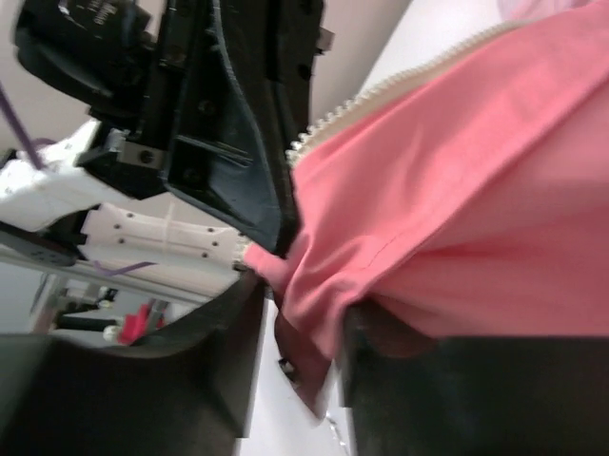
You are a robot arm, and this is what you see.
[INFO] range offset point (63, 315) behind point (362, 402): 1.195 m
[INFO] range offset point (378, 157) behind point (579, 407): 0.083 m
[INFO] range offset point (452, 80) behind point (207, 397): 0.042 m
[INFO] estimated depth of point (60, 181): 0.322 m
